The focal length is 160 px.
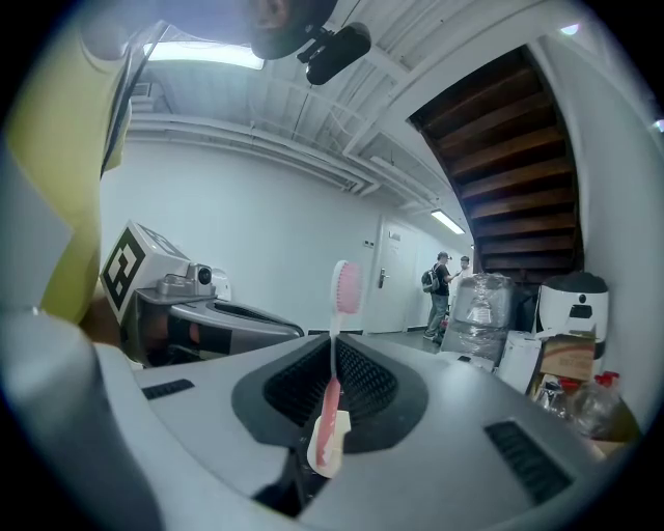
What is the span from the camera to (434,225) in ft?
11.085

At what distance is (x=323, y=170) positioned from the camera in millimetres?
2187

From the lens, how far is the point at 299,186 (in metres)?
2.118

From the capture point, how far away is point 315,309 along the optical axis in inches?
85.96

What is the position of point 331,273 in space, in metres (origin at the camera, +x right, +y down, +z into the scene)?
(-0.037, 0.182, 2.293)

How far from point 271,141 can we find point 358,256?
207.0 cm

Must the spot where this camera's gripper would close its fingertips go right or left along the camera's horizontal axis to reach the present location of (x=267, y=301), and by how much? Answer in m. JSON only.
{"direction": "left", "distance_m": 0.867}

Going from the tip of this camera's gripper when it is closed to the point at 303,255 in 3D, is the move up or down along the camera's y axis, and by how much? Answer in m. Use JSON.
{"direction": "up", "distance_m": 0.127}

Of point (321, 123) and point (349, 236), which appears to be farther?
point (349, 236)

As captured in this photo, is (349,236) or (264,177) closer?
(264,177)

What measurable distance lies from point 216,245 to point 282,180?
1247 millimetres

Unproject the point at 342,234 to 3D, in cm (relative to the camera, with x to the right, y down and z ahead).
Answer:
(13.7, -40.2, 237.6)

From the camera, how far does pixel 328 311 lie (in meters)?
2.263

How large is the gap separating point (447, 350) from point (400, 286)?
5.795ft

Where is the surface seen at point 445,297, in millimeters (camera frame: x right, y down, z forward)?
(2136, 694, 2586)

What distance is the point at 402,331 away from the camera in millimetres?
2895

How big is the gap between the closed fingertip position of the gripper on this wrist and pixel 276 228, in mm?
2087

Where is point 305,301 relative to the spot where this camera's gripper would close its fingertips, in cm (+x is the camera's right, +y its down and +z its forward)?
(-39.1, 51.2, 202.2)

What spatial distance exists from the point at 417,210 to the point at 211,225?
3352mm

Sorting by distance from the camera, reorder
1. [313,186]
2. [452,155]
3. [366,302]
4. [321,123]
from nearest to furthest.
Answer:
[452,155], [321,123], [313,186], [366,302]

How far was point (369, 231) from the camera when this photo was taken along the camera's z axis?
258.4 cm

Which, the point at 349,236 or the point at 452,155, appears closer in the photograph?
the point at 452,155

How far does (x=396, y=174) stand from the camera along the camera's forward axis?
80.22 inches

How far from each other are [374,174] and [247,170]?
184.9 centimetres

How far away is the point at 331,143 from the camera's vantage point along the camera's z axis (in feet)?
6.113

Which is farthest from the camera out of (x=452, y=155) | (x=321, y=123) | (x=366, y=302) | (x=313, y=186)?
(x=366, y=302)

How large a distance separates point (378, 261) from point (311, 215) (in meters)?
1.352
